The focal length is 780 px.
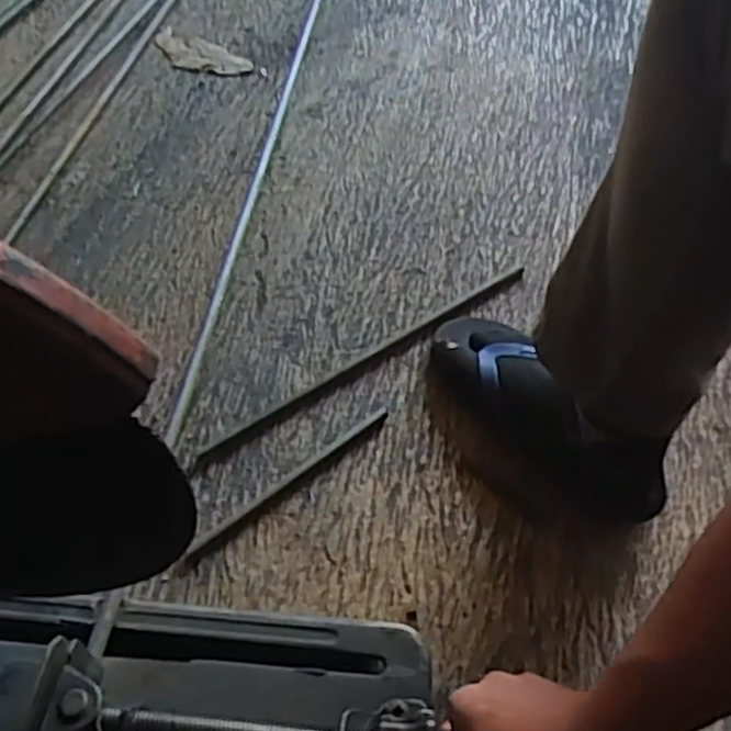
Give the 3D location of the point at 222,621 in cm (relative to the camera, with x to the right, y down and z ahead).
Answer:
(-10.3, 18.4, 56.2)

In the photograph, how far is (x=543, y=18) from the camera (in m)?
1.160

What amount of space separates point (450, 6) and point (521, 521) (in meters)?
0.829

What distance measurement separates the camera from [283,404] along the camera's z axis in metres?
0.746

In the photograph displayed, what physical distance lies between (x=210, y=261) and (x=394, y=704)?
512 millimetres

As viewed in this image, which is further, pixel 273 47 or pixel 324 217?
pixel 273 47

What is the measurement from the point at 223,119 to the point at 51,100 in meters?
0.227

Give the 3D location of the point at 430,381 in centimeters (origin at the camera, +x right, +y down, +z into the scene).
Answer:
(6.3, 1.5, 75.0)

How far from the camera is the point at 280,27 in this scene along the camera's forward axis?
1128 mm

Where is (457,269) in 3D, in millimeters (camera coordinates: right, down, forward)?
(100, -105, 857)

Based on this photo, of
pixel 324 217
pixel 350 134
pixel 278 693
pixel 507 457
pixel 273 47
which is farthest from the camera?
pixel 273 47

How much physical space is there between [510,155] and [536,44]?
0.253 meters

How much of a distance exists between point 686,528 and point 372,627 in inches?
12.18

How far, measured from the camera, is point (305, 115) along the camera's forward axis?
100.8 cm

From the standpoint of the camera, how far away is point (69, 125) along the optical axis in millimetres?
988

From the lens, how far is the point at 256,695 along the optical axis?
0.537m

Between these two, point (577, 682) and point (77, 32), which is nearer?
point (577, 682)

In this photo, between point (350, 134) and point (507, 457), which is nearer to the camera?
point (507, 457)

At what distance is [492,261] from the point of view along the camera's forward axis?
86.7cm

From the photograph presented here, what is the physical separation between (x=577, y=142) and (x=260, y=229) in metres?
0.420

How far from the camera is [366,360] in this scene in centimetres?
77.9

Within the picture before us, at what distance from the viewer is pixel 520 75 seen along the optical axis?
1.069 meters

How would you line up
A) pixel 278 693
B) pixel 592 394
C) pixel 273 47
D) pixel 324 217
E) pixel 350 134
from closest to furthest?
pixel 278 693 → pixel 592 394 → pixel 324 217 → pixel 350 134 → pixel 273 47
